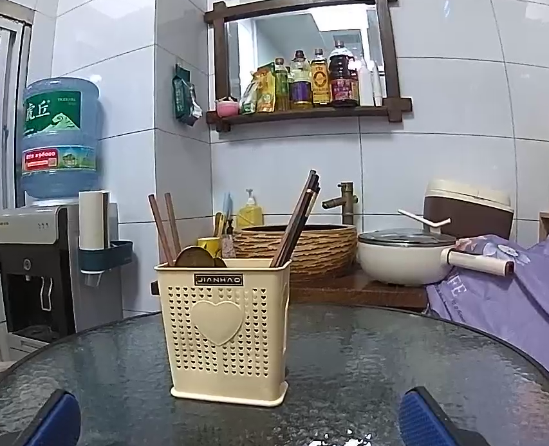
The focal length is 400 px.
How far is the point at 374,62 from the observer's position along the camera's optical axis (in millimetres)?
1389

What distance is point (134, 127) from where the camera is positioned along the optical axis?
1216 mm

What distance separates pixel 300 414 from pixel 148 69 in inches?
45.76

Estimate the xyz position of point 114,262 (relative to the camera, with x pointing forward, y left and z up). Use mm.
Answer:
(1086, 466, -107)

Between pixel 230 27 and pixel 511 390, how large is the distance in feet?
5.270

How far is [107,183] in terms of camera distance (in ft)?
4.119

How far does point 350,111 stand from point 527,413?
1.165 metres

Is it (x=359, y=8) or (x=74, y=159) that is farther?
(x=359, y=8)

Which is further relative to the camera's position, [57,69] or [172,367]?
[57,69]

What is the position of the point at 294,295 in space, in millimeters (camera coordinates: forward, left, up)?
(1021, -53, -188)

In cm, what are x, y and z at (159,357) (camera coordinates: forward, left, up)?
(54.8, 17.1, -19.8)

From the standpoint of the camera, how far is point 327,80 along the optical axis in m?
1.352

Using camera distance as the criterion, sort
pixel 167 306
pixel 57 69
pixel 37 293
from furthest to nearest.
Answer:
pixel 57 69
pixel 37 293
pixel 167 306

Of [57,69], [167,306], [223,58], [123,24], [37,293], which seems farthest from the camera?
[223,58]

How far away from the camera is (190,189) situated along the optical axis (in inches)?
55.62

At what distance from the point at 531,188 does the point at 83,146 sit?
1.544 meters

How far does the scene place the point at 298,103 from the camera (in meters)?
1.391

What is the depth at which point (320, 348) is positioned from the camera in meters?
0.587

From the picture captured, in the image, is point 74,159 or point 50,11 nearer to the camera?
point 74,159

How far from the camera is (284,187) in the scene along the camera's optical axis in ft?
4.941

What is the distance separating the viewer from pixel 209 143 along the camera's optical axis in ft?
5.133

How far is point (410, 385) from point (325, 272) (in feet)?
2.189

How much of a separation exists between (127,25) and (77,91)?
33.5cm
